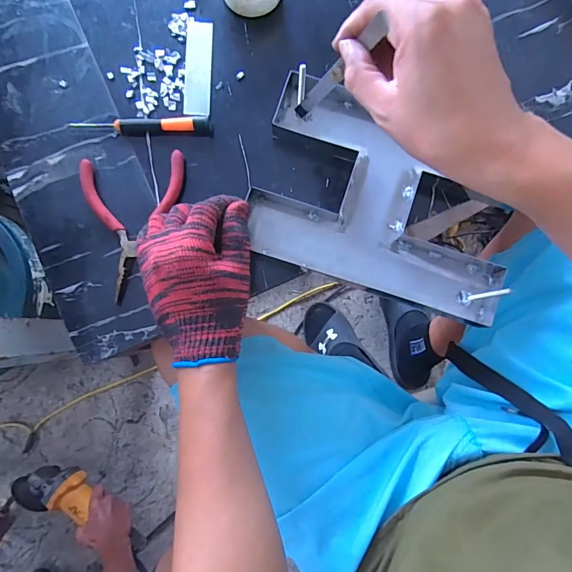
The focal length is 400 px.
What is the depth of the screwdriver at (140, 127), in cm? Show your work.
Opposite edges: (68, 126), (211, 125)
Real size across the line of sight ≈ 14.4 cm
Size in the image = √((211 - 68)² + (126 - 125)²) = 143 px
Distance = focal length × real size / size in the image = 400 × 14.4 / 143 = 40.3 cm
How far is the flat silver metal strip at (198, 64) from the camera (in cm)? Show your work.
Opposite edges: (199, 21), (195, 117)
Real size across the line of sight ≈ 9.9 cm
Size in the image = √((199 - 195)² + (117 - 21)²) = 96 px
Distance = focal length × real size / size in the image = 400 × 9.9 / 96 = 41.2 cm
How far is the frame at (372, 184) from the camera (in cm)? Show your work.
Opposite edges: (246, 199), (507, 289)
Real size across the line of sight ≈ 27.0 cm
Size in the image = √((507 - 246)² + (289 - 199)²) = 276 px
Distance = focal length × real size / size in the image = 400 × 27.0 / 276 = 39.1 cm
